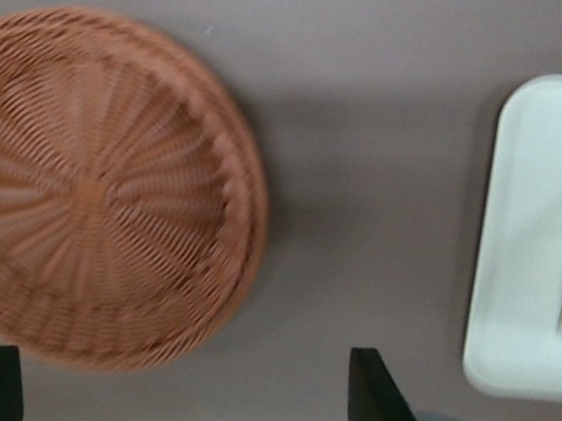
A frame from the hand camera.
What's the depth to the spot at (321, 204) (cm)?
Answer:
46.3 cm from the camera.
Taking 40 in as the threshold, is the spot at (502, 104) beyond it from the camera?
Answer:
No.
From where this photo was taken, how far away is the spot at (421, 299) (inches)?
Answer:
It's 19.2 in away.
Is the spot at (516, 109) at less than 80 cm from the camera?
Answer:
Yes.
